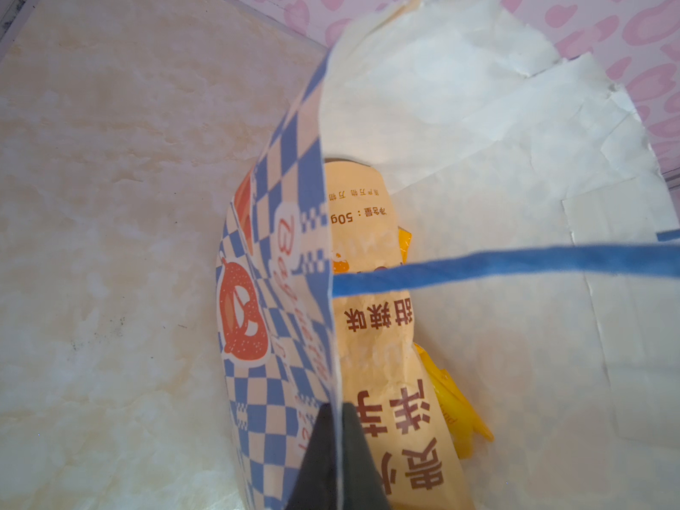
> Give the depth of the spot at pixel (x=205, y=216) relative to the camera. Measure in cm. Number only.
32.3
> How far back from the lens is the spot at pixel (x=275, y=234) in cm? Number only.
9.4
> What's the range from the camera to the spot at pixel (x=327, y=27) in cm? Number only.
46.2
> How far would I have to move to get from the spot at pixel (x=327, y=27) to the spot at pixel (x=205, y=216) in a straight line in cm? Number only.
35.9
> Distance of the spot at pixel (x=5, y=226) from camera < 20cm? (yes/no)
no
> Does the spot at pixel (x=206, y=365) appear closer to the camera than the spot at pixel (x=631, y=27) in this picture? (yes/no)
yes
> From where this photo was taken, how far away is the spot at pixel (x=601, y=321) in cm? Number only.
18.2
